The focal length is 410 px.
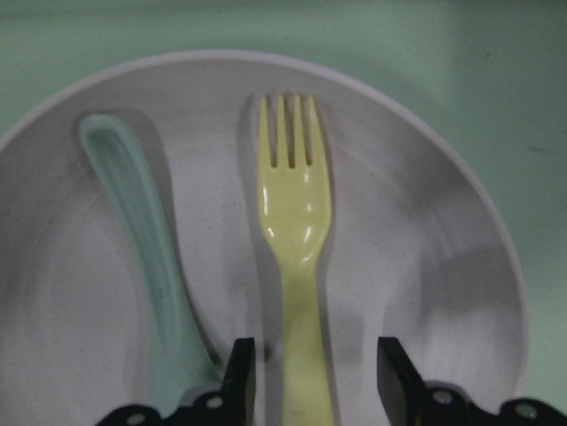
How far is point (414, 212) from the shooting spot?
14.8 centimetres

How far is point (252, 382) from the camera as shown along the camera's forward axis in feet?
0.45

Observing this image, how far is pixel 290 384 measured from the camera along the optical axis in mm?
152

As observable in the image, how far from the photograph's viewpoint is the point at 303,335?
0.15m

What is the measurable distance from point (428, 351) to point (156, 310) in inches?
4.15

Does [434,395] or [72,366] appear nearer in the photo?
[434,395]

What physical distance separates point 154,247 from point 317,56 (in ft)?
0.29

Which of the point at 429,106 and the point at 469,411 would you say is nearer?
the point at 469,411

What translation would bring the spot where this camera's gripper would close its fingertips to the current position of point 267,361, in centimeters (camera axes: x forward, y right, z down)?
(0.2, -1.9, 0.0)

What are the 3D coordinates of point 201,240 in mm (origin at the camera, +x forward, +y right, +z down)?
(152, -32, 11)

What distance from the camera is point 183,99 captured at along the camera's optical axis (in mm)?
133

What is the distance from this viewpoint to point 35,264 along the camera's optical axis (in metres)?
0.15

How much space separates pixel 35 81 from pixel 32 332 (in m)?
0.09

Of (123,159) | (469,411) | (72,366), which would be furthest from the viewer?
(72,366)

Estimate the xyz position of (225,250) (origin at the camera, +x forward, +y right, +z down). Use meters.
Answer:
(0.153, -0.024, 0.015)

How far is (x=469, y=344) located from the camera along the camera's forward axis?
0.15 m

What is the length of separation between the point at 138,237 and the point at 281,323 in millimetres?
62

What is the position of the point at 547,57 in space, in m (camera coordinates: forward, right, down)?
(0.143, 0.091, -0.054)

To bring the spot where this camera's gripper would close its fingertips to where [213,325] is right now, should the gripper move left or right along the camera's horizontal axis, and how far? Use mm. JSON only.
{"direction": "left", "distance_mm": 40}

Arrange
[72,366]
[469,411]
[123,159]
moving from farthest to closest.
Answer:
[72,366]
[123,159]
[469,411]

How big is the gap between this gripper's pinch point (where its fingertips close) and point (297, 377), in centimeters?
1.2

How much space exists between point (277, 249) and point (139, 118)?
64 millimetres

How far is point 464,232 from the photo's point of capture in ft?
0.47

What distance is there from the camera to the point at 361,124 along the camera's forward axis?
0.14 metres

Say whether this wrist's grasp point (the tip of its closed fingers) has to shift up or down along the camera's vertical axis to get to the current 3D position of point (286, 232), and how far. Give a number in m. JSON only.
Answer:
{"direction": "up", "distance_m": 0.053}

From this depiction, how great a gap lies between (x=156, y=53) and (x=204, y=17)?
21 millimetres
